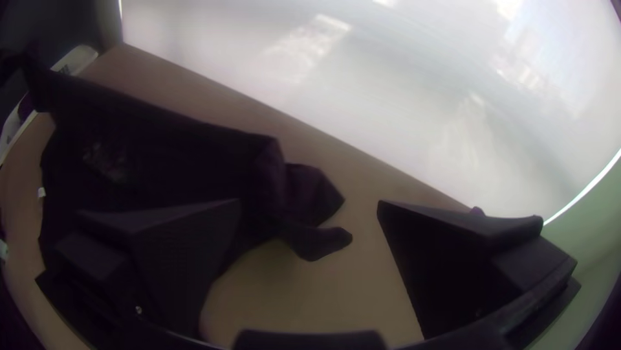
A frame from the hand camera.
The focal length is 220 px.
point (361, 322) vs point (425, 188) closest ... Point (361, 322).
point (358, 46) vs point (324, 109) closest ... Point (358, 46).
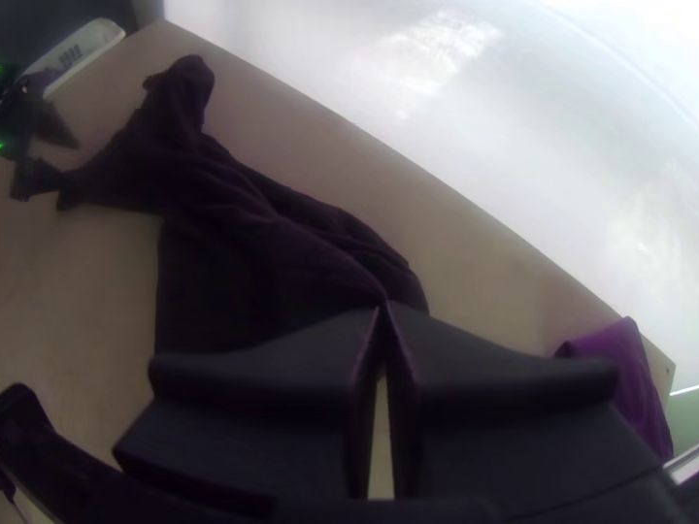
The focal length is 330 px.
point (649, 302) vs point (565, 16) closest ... Point (565, 16).
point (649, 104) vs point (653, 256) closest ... Point (649, 104).
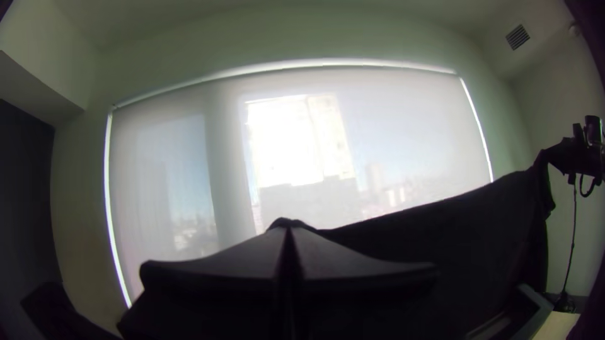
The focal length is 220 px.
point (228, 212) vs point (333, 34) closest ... Point (228, 212).
